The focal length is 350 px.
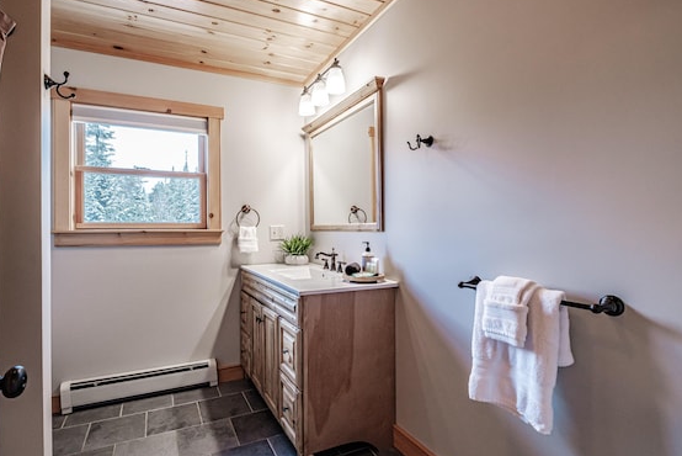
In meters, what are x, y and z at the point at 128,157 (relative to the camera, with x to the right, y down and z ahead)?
(-1.51, -0.50, 2.43)

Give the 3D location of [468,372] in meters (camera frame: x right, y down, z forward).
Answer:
(0.53, 0.61, 1.50)

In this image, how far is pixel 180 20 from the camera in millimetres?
2108

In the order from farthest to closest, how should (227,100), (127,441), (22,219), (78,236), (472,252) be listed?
(227,100)
(78,236)
(127,441)
(472,252)
(22,219)

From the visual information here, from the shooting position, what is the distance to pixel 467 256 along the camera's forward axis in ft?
4.98

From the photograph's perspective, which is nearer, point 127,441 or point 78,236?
point 127,441

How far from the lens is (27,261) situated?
42.6 inches

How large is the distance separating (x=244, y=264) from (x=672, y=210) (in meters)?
2.44

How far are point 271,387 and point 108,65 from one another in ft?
7.86

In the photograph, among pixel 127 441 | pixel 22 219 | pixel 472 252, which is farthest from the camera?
pixel 127 441

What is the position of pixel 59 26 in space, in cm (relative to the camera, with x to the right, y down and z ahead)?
(-172, -123, 210)

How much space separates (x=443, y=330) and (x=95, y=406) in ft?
7.53

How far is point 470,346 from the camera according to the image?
1496mm

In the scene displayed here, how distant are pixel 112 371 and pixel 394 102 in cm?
253

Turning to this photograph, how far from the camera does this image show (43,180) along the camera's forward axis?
1.14 m

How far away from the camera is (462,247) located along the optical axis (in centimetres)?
154

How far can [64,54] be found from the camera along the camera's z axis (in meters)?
2.26

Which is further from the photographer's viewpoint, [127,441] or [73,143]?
[73,143]

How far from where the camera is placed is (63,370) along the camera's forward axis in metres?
2.21

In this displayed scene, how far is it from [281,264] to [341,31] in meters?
1.70

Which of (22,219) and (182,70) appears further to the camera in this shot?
(182,70)

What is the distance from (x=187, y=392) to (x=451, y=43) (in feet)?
8.79

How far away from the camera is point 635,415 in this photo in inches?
40.0
